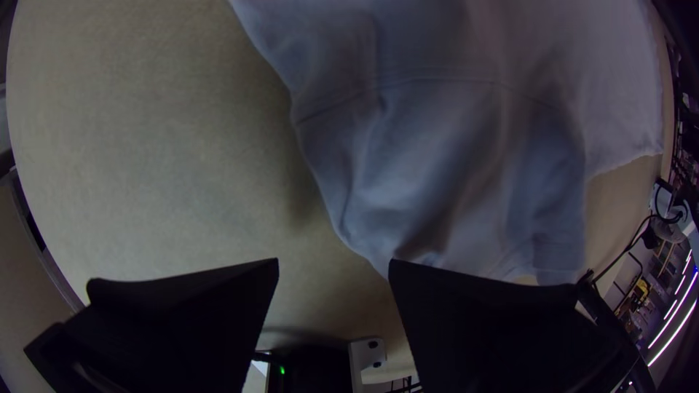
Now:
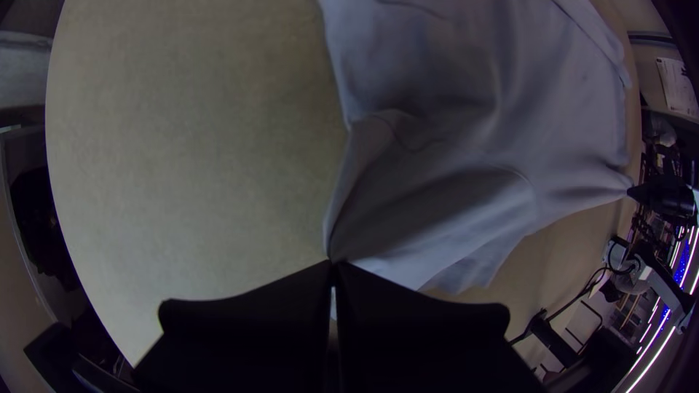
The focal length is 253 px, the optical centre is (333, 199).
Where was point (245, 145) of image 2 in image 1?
[139, 120]
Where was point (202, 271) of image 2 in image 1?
[148, 270]
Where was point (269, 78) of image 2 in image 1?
[146, 36]
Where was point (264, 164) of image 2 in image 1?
[160, 136]
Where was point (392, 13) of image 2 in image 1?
out of view
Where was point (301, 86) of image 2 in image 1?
[179, 28]
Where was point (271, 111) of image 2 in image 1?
[154, 71]
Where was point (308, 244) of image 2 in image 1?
[238, 226]
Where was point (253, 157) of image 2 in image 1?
[148, 131]
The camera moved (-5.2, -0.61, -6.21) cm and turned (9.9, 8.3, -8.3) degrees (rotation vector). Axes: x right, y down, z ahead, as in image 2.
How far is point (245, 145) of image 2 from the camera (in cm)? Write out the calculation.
Same point in image 1: (139, 120)
Lens distortion: too large to triangulate
Depth ≈ 14.9 cm
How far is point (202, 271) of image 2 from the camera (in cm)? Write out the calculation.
Same point in image 1: (148, 270)
Lens distortion: too large to triangulate
Depth ≈ 16.7 cm
